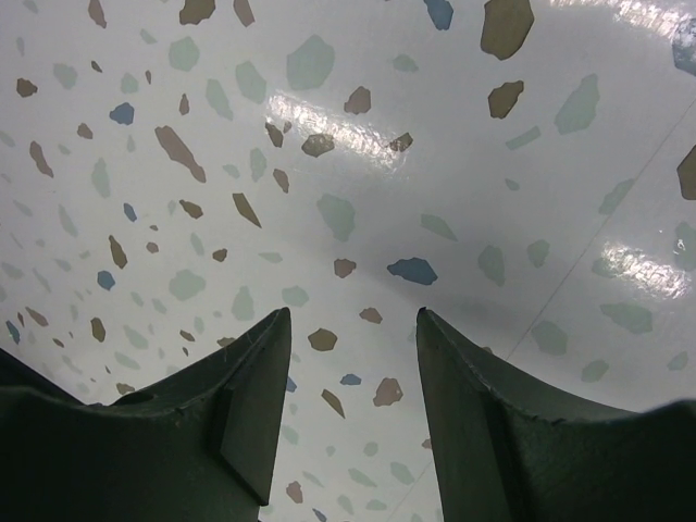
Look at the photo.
Query: Give the depth of point column 171, row 184 relative to the camera. Answer in cm.
Result: 19.8
Query: How far off is point column 187, row 149 from whoever took this picture? Answer in cm.
Result: 18.6
Query: Which sits closer to the camera, point column 314, row 393 or point column 460, row 365, in this frame?
Result: point column 460, row 365
Query: distance from camera to point column 196, row 164? Answer in cm.
Result: 18.8
